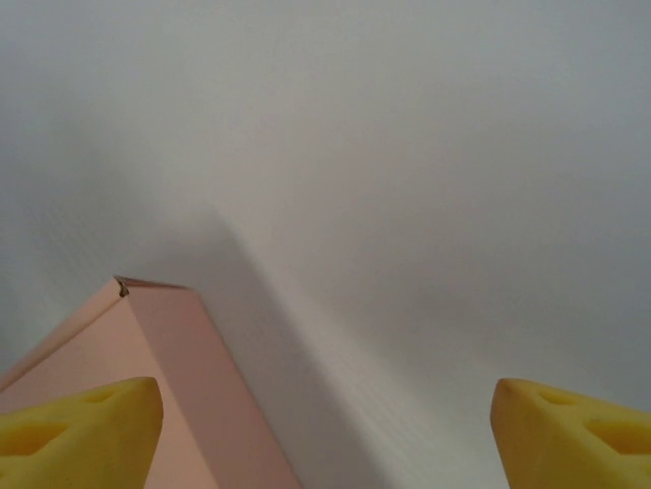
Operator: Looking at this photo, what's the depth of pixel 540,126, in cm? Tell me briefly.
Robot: Relative to the camera, pixel 540,126 sits at a depth of 13.5 cm.
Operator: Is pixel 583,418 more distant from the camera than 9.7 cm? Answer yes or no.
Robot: no
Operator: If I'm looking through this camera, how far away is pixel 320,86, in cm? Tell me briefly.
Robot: From the lens, pixel 320,86 is about 16.5 cm away.
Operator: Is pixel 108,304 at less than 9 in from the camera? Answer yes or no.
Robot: yes
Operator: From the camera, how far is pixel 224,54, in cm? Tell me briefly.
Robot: The estimated depth of pixel 224,54 from the camera is 18.5 cm.
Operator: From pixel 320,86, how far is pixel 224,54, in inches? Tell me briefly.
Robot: From pixel 320,86 to pixel 224,54 it is 2.2 in.
